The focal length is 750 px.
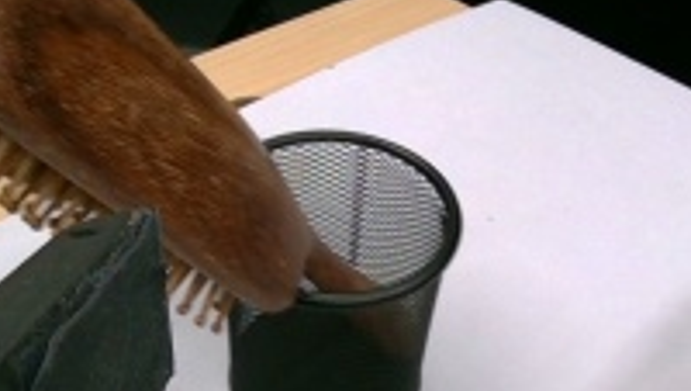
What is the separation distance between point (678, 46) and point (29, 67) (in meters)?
1.28

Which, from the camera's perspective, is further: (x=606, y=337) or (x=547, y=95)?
(x=547, y=95)

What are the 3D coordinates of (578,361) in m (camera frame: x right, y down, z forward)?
(0.111, 0.078, 0.343)

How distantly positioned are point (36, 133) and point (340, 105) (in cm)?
35.1

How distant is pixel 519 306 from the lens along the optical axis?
36.7cm

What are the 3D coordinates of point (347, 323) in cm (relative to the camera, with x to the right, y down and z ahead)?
(0.1, 4.2, 24.6)

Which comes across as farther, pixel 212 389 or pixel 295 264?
pixel 212 389

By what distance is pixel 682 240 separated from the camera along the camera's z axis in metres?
0.41

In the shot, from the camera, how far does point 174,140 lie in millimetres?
179

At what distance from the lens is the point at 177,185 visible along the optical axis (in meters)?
0.17

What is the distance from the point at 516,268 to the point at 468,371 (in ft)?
0.25

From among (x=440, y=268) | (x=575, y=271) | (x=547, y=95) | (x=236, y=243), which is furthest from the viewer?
(x=547, y=95)

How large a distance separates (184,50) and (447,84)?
51.0 centimetres

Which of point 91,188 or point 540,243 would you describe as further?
point 540,243

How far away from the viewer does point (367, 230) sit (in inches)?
12.52

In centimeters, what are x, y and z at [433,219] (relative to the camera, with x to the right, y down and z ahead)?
(3.4, 0.9, 28.3)

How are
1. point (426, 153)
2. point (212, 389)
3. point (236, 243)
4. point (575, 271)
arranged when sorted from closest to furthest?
point (236, 243)
point (212, 389)
point (575, 271)
point (426, 153)

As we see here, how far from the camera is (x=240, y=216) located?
0.642 ft

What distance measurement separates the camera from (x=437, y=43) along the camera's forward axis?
561 millimetres

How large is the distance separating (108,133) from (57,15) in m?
0.03

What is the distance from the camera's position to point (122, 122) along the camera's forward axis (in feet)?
0.53

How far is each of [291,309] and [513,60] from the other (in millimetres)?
366

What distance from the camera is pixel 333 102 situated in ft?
1.61
